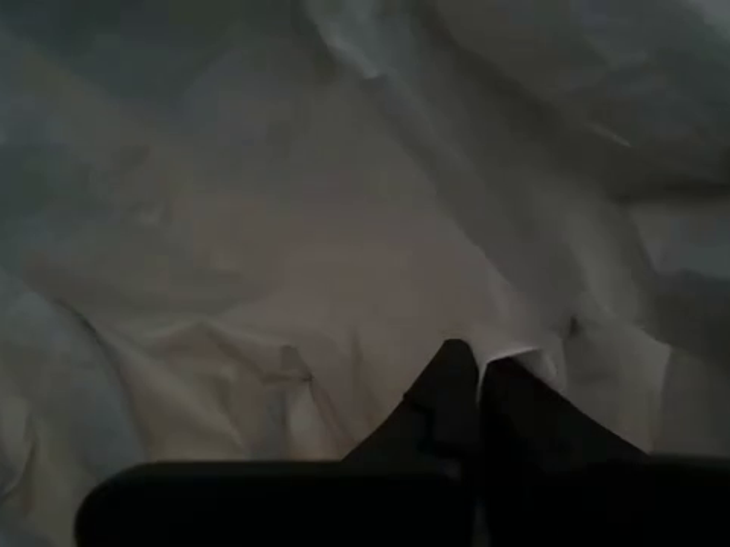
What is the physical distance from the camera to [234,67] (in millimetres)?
119

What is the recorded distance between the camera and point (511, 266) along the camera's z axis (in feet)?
0.332

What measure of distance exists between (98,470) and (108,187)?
6.0 cm

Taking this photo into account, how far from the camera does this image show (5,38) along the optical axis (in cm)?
12.2

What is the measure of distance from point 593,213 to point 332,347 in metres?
0.063

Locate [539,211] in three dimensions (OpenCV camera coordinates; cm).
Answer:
(3.8, -1.3, 10.3)

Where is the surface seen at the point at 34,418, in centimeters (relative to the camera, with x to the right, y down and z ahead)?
(-6.5, 2.9, 10.3)

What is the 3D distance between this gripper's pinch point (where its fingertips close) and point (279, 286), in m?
0.043

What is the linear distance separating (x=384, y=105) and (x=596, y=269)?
58mm

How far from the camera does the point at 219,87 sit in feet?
0.390

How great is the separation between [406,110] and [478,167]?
0.020 m

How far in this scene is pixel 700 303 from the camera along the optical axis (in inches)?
3.65

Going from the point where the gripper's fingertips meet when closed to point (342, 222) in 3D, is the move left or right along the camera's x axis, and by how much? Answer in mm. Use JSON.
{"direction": "left", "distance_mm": 27}

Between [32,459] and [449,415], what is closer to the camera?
[449,415]

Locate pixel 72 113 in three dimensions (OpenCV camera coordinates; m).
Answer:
(-0.067, -0.037, 0.120)

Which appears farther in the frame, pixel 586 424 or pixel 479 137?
pixel 479 137

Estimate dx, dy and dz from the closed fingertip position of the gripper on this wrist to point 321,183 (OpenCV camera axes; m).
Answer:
(-0.031, -0.039, 0.005)

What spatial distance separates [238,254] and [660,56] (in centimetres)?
9.9

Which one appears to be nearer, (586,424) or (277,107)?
(586,424)

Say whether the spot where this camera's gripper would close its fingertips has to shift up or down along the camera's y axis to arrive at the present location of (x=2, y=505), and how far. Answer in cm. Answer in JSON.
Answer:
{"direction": "down", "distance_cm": 2.5}

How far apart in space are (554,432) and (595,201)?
6.1 cm

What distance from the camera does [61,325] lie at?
0.108 meters

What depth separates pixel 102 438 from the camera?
101mm

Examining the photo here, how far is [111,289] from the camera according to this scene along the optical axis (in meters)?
0.109

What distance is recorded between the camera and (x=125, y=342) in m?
0.105
